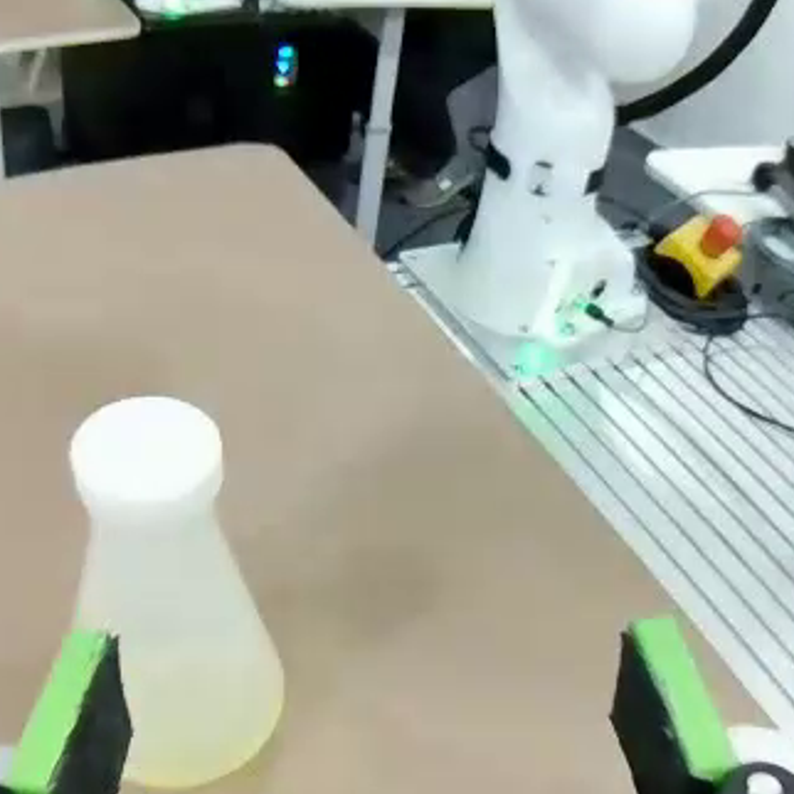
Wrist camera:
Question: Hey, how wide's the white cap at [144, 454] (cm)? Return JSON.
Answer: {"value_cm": 5.1}

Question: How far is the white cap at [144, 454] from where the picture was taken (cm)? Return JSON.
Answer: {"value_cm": 29.3}

